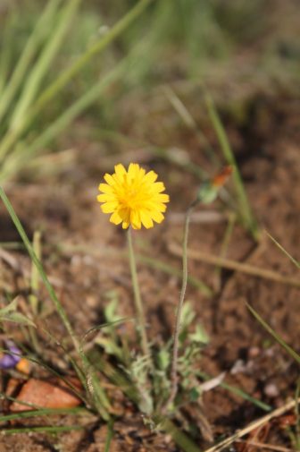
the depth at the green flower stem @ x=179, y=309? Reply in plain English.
From the look of it, the green flower stem @ x=179, y=309 is 24.3 cm from the camera.
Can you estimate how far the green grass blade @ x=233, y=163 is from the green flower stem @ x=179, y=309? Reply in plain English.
The segment joining the green flower stem @ x=179, y=309 and the green grass blade @ x=233, y=163 has a length of 10.1 cm.
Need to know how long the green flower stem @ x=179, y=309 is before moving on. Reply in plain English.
In real life, the green flower stem @ x=179, y=309 is about 6.7 cm long.
